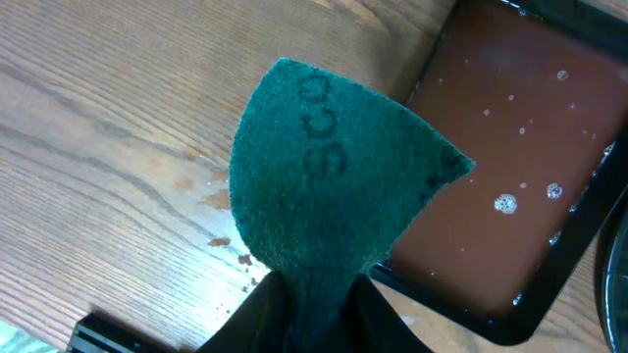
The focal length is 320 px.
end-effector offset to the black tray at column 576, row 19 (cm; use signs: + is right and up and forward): [21.6, 7.4, 22.2]
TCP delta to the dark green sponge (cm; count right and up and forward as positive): [0.7, 4.1, -0.1]
